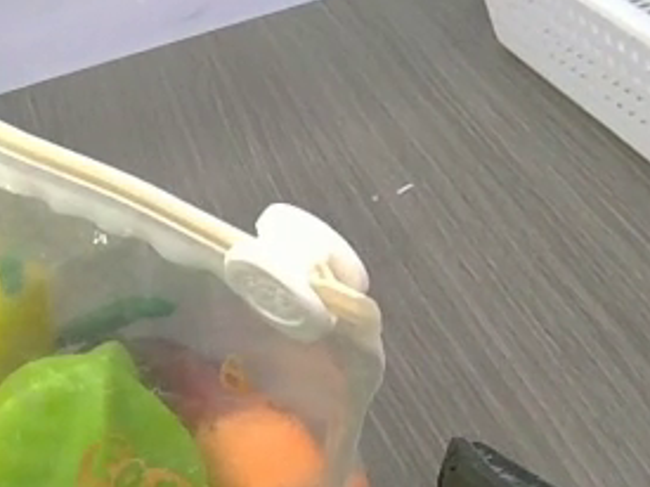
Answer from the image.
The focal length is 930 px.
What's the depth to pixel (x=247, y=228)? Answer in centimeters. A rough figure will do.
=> 52 centimeters.
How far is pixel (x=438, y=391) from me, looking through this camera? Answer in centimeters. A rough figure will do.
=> I'd say 42 centimeters.
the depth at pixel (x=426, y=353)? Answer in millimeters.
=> About 432 millimeters.
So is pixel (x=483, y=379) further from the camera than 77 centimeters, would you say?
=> No.
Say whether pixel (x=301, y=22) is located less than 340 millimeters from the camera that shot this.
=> No.
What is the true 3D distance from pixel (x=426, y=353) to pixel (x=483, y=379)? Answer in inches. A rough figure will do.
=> It comes to 1 inch.
